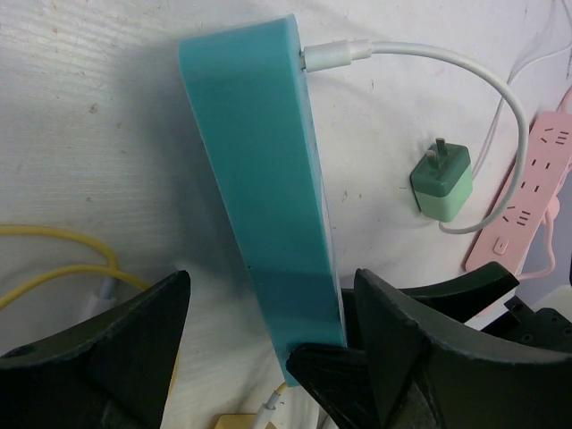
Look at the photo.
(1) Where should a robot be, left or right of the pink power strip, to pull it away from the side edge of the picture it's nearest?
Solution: left
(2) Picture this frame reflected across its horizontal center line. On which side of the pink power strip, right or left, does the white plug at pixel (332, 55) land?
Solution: left
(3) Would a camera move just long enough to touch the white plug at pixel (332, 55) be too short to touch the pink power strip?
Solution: yes
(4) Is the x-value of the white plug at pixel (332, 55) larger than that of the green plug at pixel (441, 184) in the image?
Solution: no
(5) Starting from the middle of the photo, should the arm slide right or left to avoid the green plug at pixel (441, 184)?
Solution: left
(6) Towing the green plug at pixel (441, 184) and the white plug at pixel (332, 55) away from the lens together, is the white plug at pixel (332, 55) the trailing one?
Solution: yes
